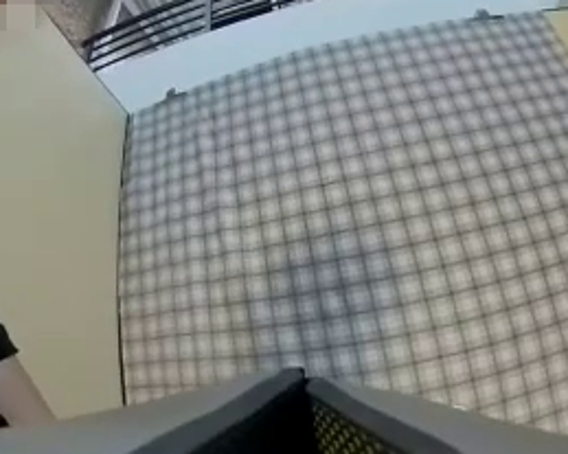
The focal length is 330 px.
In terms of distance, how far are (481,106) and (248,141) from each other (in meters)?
0.852

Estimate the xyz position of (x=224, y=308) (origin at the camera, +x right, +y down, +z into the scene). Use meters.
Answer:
(-0.189, 0.258, 1.041)

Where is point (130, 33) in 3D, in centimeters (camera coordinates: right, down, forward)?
(-165.3, -201.5, 305.0)

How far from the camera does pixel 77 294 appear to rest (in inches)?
40.67

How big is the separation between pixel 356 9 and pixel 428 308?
7.723 ft

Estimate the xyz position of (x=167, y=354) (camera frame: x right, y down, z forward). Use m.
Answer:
(-0.390, 0.425, 1.053)

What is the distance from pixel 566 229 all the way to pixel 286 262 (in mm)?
897

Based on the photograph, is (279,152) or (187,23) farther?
(187,23)

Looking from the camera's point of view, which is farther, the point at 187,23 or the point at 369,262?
the point at 187,23

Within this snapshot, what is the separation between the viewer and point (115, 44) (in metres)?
3.110

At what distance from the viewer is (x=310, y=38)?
2.239 m

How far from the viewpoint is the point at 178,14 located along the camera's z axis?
2.936 m

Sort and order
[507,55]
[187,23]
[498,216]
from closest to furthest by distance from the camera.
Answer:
[498,216], [507,55], [187,23]

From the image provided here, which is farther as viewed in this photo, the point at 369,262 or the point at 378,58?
the point at 378,58

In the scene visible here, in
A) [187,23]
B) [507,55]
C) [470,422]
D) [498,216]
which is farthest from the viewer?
[187,23]

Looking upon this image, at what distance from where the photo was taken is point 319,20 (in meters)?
2.278

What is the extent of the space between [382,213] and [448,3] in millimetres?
2224

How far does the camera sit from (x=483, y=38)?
1.081 metres

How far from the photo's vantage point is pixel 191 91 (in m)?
1.375

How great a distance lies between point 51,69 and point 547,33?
2.009 metres

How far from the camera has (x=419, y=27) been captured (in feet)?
3.812

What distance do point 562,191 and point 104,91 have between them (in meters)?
1.876

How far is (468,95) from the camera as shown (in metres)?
1.029
